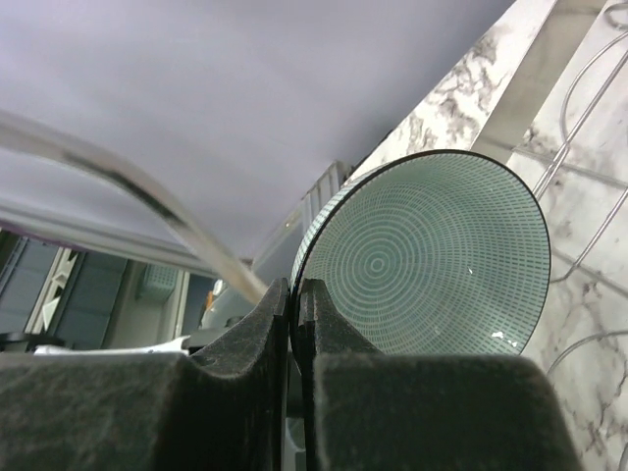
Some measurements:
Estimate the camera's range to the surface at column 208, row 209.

59.8 centimeters

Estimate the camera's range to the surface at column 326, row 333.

9.0 centimeters

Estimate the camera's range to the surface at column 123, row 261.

198.2 centimeters

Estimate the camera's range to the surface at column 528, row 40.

30.2 centimeters

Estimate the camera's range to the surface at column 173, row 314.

206.1 centimeters

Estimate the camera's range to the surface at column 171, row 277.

219.0 centimeters

